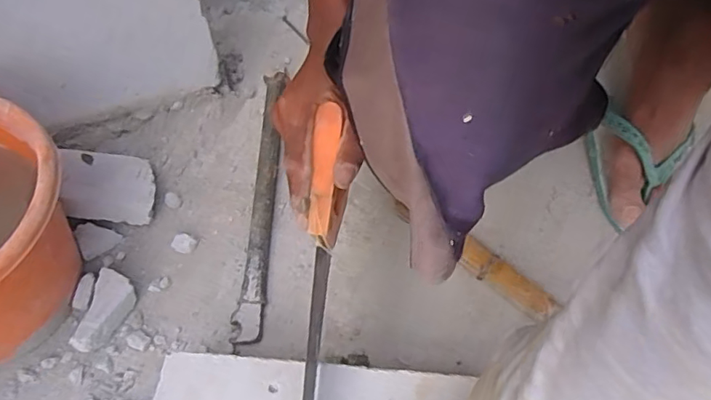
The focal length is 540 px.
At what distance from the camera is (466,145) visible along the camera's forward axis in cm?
25.8

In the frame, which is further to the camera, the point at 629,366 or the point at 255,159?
the point at 255,159

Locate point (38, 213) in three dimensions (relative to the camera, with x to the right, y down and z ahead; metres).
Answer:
(-0.245, 0.010, 0.415)

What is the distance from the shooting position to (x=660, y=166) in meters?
0.55

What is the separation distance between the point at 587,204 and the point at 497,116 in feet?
1.27

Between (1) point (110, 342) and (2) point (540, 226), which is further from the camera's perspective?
(2) point (540, 226)

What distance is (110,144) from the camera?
65.1cm

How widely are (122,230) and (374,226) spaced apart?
27.8 cm

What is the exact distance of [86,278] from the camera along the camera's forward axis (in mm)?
545

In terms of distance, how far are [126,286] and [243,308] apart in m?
0.12

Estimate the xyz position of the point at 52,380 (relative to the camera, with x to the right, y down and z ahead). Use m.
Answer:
(-0.288, 0.171, 0.510)

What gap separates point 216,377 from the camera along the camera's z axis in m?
0.43

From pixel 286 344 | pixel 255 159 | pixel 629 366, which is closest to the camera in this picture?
pixel 629 366

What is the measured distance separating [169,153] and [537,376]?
0.51 metres

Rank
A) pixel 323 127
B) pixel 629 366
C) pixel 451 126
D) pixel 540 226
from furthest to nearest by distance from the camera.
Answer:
pixel 540 226
pixel 323 127
pixel 451 126
pixel 629 366

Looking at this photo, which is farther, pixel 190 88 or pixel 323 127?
pixel 190 88

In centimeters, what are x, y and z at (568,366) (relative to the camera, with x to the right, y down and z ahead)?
(10.1, 7.9, 25.4)

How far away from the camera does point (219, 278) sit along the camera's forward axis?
56.1 cm

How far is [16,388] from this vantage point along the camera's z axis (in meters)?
0.51

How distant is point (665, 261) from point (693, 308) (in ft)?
0.07

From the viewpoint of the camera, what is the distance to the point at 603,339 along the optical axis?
233 millimetres

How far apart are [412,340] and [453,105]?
320mm

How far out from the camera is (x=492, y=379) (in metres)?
0.33
